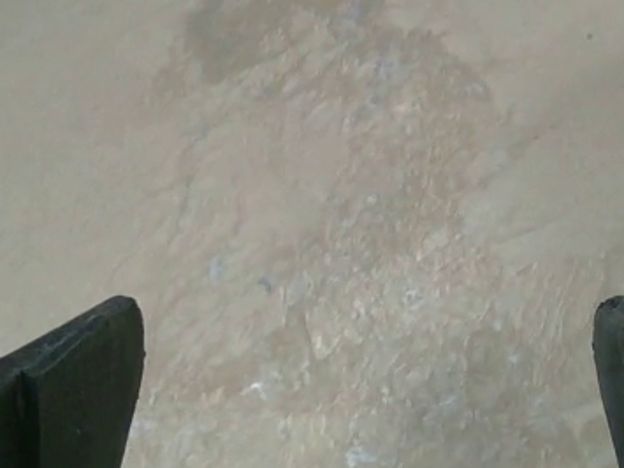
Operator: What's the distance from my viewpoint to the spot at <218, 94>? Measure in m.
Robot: Estimated at 0.28 m.
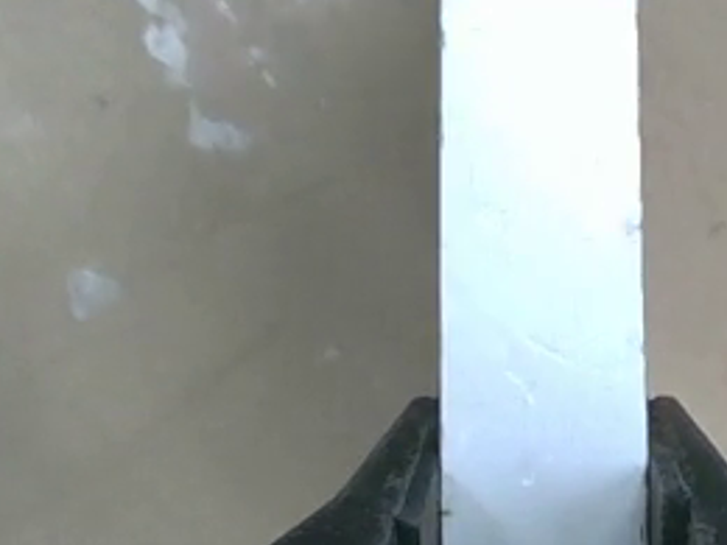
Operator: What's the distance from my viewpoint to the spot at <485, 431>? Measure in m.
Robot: Estimated at 0.12 m.
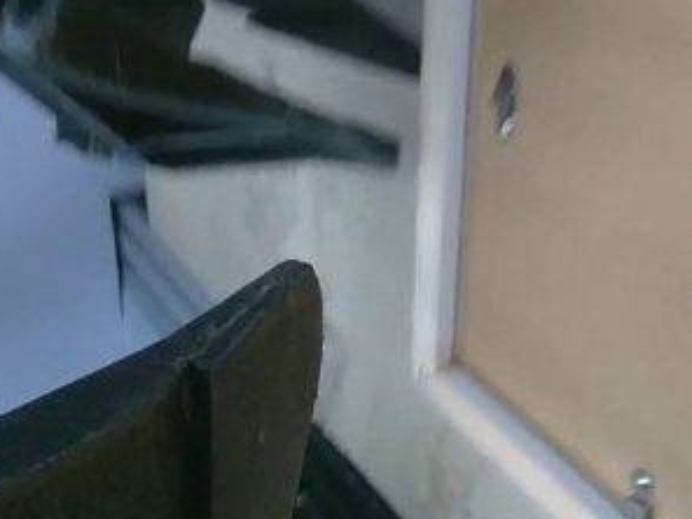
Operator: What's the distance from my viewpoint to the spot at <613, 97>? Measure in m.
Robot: Estimated at 0.25 m.
